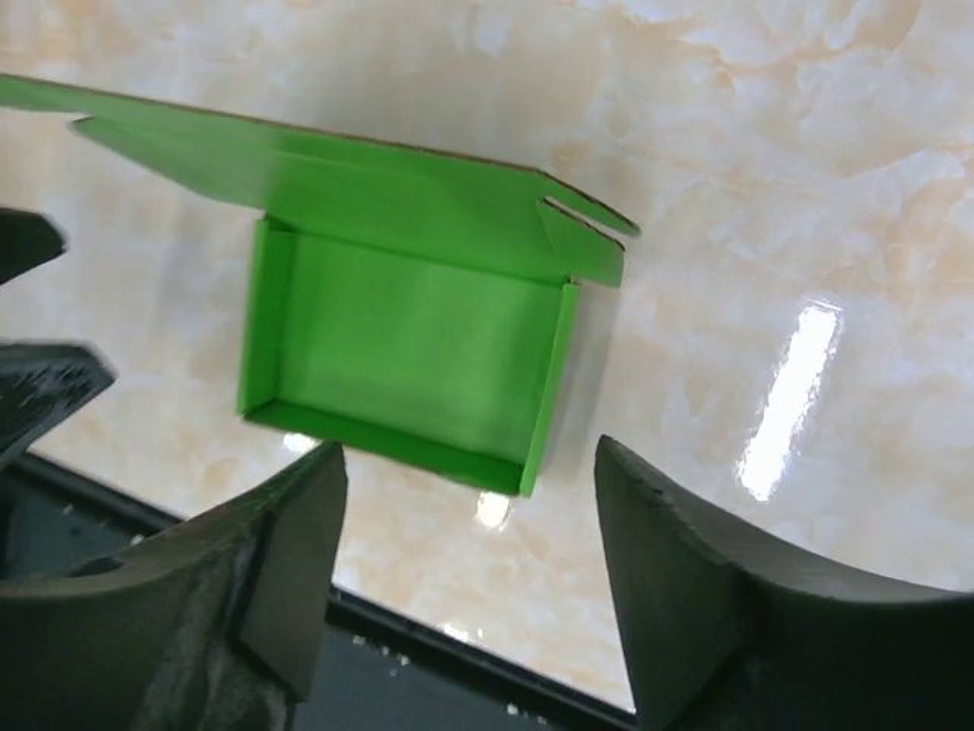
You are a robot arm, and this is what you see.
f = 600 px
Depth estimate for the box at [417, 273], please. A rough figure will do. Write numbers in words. Two hundred forty-three millimetres.
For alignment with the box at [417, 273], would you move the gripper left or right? Left.
